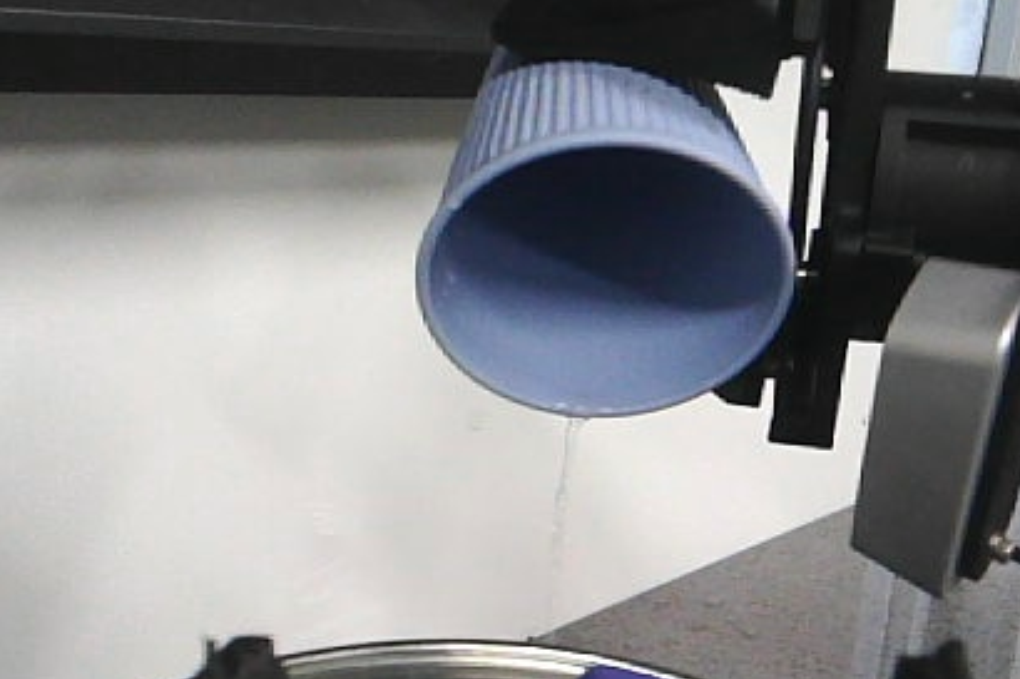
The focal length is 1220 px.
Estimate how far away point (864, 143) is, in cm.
27.0
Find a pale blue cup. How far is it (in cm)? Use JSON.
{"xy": [605, 272], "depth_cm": 31.0}
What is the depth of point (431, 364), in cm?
56.8
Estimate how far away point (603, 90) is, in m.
0.262
